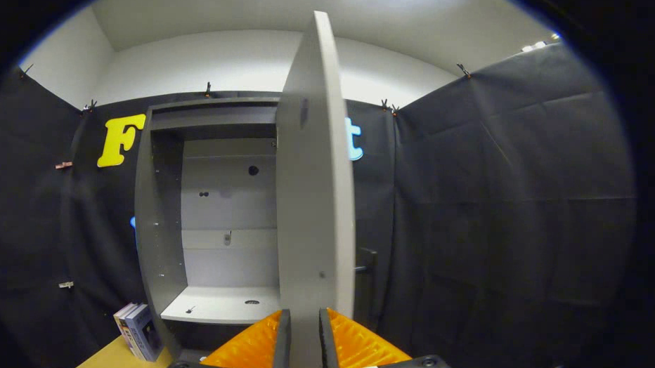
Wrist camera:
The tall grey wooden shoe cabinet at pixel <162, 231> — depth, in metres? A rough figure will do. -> 0.51 metres
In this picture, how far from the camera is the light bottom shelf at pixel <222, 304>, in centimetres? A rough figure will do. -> 52 centimetres
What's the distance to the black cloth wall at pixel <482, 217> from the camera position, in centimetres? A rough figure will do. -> 75 centimetres
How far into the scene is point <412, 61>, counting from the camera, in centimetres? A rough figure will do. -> 160 centimetres
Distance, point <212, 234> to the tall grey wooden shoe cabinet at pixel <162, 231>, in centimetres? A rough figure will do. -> 20 centimetres
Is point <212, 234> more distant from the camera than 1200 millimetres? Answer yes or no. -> No
